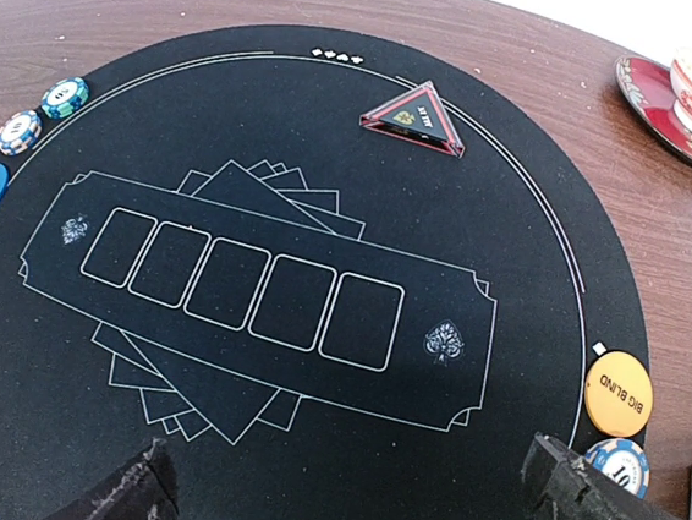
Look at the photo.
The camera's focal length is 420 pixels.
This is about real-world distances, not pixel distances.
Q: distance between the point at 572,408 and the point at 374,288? About 12.3 centimetres apart.
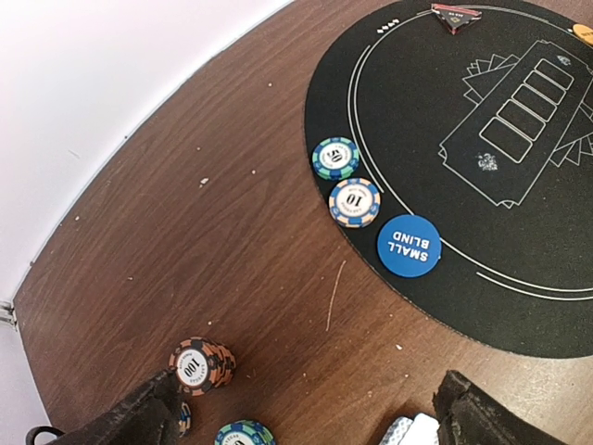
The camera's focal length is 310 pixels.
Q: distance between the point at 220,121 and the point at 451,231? About 26.8 centimetres apart.
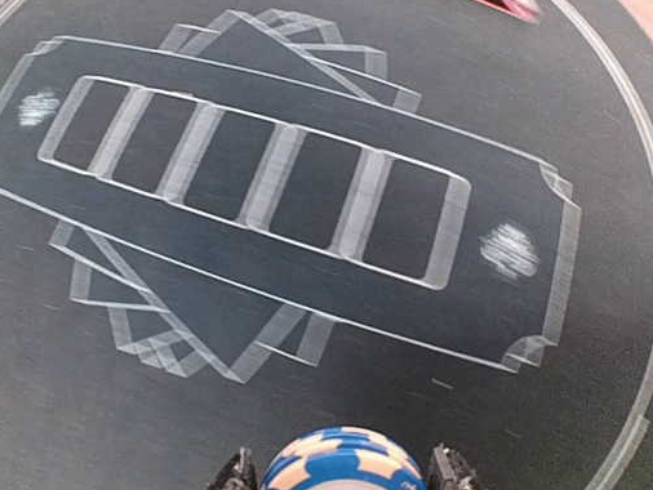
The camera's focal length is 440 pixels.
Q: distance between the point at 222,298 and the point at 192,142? About 6.4 centimetres apart.
